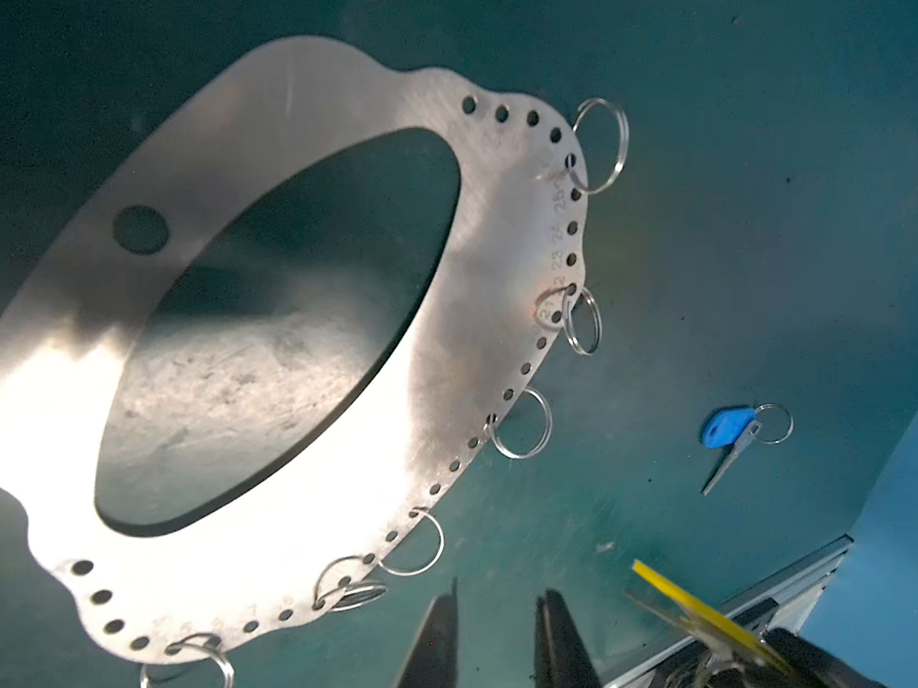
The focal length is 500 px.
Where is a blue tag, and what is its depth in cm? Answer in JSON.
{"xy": [731, 421], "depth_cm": 28.0}
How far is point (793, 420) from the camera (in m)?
0.34
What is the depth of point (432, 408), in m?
0.15
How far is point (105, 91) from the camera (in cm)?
8.4
